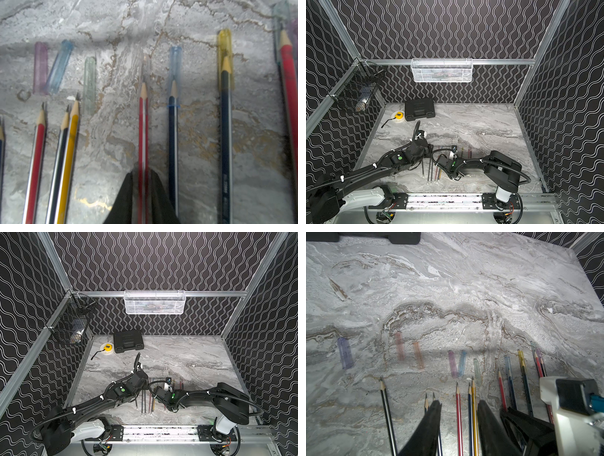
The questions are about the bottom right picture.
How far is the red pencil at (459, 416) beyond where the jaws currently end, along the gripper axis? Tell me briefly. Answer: The axial distance from the jaws to the red pencil at (459, 416) is 68 mm.
